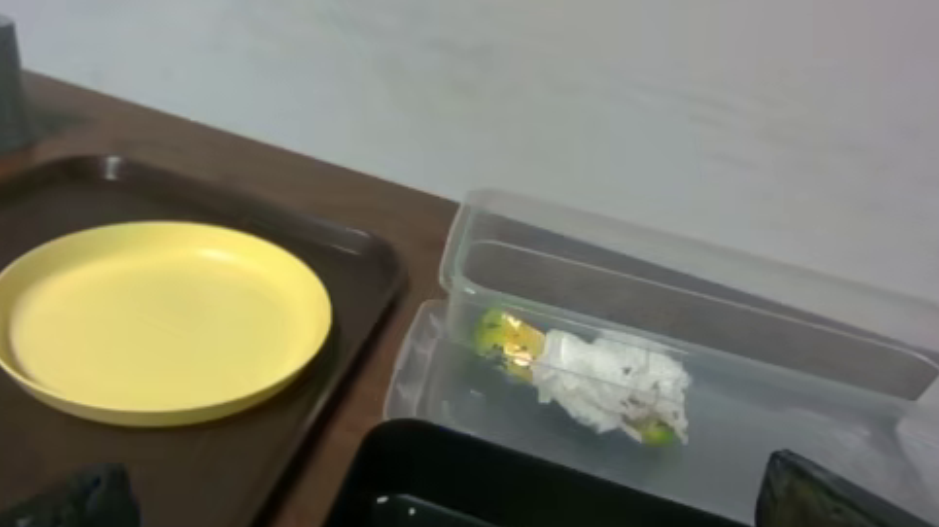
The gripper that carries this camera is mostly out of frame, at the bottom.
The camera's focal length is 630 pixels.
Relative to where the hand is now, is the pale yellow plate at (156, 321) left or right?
left
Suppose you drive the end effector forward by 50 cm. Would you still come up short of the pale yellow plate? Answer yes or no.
no
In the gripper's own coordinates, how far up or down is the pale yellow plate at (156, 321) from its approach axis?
10.5 cm down
